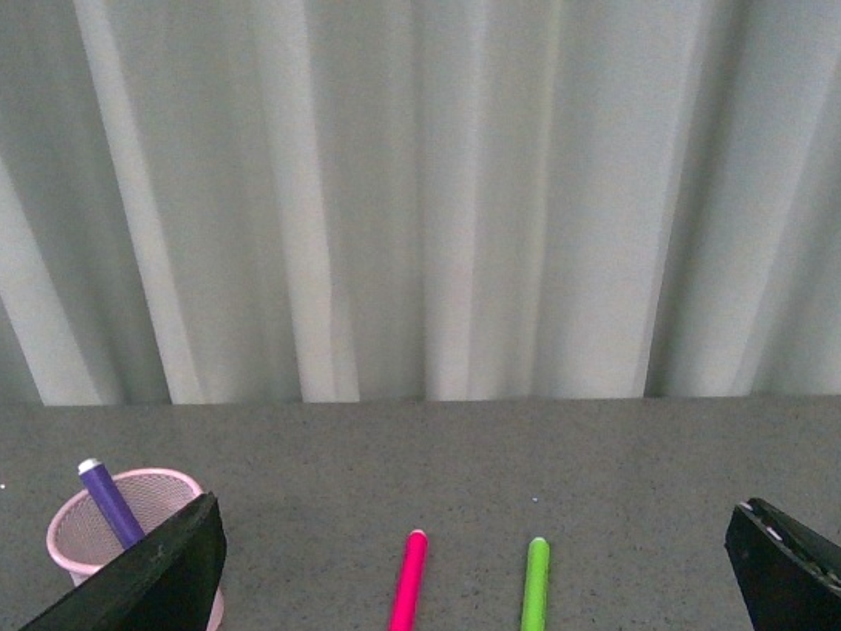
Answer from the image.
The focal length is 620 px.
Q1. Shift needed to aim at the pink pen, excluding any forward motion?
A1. That's 1.5 cm left and 27.6 cm down.

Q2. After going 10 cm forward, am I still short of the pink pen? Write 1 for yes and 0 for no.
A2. 1

